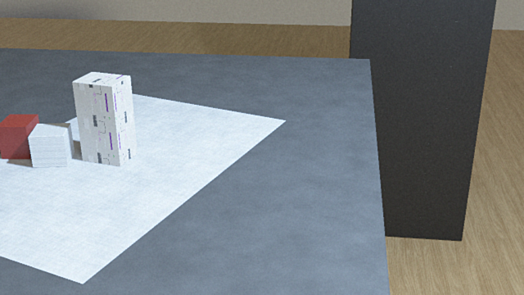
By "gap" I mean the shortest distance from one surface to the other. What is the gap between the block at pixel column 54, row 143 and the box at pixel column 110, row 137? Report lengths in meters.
0.022
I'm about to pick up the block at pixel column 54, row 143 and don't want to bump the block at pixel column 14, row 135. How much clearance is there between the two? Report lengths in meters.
0.011
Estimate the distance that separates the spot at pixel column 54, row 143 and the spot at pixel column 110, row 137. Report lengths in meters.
0.099
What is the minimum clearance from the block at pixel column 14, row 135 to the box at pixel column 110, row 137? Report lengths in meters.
0.098
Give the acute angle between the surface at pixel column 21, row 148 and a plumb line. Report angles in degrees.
0
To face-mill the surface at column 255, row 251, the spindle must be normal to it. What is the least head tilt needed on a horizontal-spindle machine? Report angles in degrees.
90
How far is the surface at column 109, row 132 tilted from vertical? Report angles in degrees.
0
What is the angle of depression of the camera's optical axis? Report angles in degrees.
24
